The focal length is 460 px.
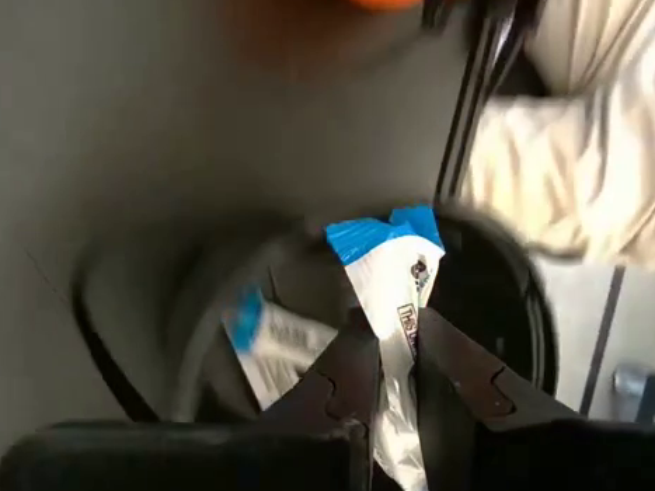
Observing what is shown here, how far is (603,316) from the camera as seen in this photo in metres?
1.71

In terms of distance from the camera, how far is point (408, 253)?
0.348ft

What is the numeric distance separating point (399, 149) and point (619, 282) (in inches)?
69.87

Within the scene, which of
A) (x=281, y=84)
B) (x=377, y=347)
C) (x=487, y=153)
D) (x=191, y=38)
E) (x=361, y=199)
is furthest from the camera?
(x=487, y=153)

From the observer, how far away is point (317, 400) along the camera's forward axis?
0.06 m

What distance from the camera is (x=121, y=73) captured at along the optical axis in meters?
0.24

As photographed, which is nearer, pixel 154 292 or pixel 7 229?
pixel 7 229

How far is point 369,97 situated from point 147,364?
0.729 ft

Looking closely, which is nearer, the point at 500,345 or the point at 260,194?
the point at 500,345

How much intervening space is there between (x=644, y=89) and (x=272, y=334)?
1.860 ft

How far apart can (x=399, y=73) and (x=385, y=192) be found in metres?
0.09

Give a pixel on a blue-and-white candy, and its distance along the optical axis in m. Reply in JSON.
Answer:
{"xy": [392, 282], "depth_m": 0.102}

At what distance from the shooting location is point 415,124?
0.34 metres

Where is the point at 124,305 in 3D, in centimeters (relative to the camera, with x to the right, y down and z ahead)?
(-11.3, 3.3, 25.3)

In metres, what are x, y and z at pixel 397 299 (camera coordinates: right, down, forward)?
(0.016, 0.012, 0.101)

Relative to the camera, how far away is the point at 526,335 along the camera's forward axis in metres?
0.23

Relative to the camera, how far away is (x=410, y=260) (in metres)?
0.11

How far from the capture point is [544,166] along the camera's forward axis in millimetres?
567
